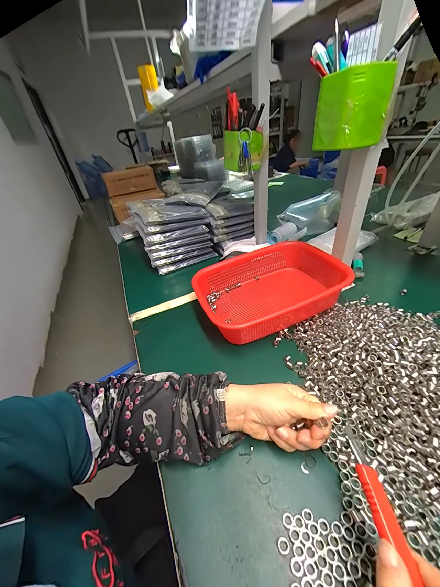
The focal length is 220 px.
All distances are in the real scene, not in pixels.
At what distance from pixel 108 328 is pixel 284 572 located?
6.817ft

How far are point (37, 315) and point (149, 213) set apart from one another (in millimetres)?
1797

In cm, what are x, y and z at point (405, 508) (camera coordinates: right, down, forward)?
(18.2, 21.1, 21.7)

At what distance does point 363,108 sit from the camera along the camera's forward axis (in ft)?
0.909

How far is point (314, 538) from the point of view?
208 millimetres

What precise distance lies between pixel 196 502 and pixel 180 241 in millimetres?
571

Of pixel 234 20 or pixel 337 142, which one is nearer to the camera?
pixel 337 142

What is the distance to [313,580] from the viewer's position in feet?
0.621

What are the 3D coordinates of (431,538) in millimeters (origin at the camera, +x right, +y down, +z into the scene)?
(192, 222, 201)

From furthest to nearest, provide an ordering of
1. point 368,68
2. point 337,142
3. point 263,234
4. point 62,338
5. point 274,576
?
point 62,338 → point 263,234 → point 337,142 → point 368,68 → point 274,576

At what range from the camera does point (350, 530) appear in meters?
0.209

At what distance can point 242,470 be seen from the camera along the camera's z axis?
10.27 inches

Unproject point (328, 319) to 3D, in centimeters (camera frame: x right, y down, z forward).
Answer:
(20.2, 4.8, 41.0)

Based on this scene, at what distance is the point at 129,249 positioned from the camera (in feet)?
3.165

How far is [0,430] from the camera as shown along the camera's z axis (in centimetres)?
18.0

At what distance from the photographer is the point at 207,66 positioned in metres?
0.727

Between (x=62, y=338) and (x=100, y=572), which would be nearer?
(x=100, y=572)

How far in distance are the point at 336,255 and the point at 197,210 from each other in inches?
16.35

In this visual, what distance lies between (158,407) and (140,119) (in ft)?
9.261

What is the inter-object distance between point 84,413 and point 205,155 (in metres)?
2.137

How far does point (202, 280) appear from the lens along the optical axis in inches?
19.71

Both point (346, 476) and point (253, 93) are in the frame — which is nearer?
point (346, 476)

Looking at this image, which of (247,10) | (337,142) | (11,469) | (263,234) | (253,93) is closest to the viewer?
(11,469)
